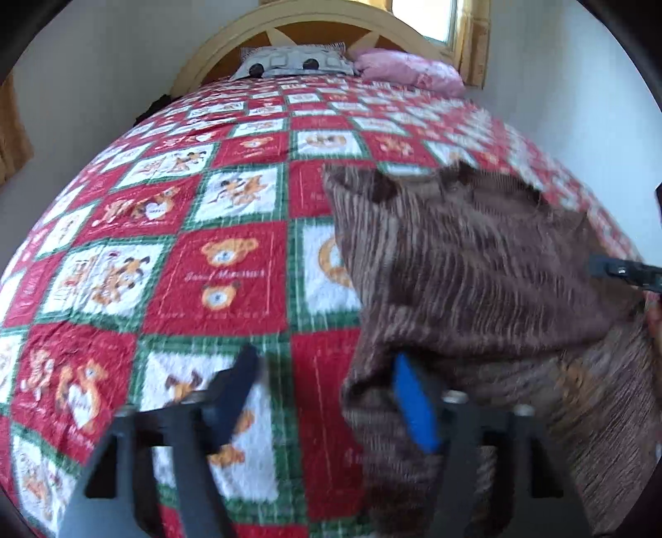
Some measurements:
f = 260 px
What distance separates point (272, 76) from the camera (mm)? 927 mm.
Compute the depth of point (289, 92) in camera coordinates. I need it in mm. 589 mm.
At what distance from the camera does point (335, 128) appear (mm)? 322 mm.
